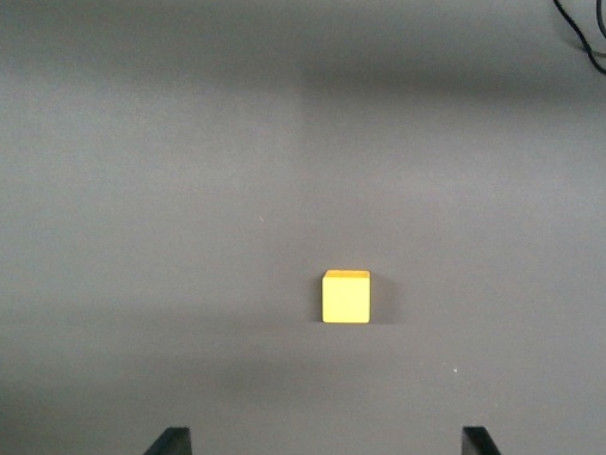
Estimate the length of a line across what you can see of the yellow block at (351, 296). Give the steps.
Real span ≈ 5.0 cm
Opposite edges: (322, 296), (369, 296)
Apparent span = 369 − 322 = 47 px
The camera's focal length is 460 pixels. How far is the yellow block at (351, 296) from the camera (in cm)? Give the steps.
Depth = focal length × real span ÷ apparent span = 460 × 5.0 ÷ 47 = 48.9 cm
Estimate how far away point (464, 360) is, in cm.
56.0
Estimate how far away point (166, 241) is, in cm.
54.5
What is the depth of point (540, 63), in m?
0.504
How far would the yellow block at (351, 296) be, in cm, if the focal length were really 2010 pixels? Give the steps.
Depth = focal length × real span ÷ apparent span = 2010 × 5.0 ÷ 47 = 213.8 cm
